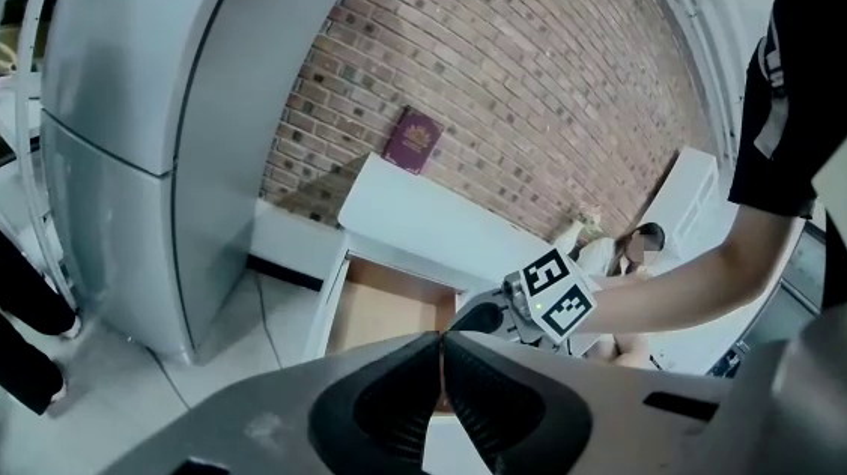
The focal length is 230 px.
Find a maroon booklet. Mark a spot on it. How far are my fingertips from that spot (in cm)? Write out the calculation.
Where the fingertips would meet: pixel (455, 325), depth ≈ 11.0 cm
Maroon booklet: pixel (409, 146), depth ≈ 85.1 cm
Forward = object depth - fingertip depth = 85.1 - 11.0 = 74.1 cm
Right of the fingertips ≈ -12.3 cm
Down from the fingertips ≈ -34.2 cm
Straight-line distance = √(forward² + right² + down²) = √(74.1² + (-12.3)² + (-34.2)²) = 82.5 cm
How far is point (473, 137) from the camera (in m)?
0.937
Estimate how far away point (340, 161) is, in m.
0.864
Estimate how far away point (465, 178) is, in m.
1.019
